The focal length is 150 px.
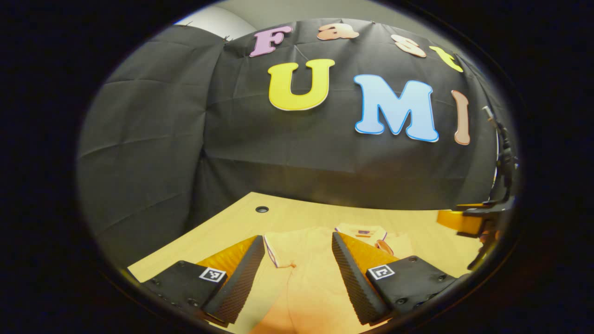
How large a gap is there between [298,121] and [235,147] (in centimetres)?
35.2

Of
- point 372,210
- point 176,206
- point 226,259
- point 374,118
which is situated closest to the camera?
point 226,259

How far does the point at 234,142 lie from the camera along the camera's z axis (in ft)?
2.279

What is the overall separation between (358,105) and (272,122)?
1.229ft

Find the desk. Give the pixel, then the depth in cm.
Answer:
(222, 228), 41.7 cm

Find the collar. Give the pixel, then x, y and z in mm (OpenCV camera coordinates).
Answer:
(359, 231), at (198, 216, 404)

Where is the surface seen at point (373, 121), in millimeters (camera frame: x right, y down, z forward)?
(291, -212, 484)

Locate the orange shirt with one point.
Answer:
(308, 287)

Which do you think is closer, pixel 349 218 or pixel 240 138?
pixel 349 218

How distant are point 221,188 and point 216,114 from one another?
49.3 centimetres

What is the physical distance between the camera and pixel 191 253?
0.272 m

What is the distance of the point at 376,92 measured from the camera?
45.0 cm

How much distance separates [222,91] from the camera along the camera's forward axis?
66.8 cm

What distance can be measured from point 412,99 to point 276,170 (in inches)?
27.38

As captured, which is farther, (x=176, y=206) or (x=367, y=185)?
(x=176, y=206)

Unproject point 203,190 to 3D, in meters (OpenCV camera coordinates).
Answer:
(-0.616, 0.146, 0.828)

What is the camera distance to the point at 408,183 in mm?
495

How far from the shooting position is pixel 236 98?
25.57 inches

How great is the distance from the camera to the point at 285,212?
545mm

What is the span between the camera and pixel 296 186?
0.642 metres
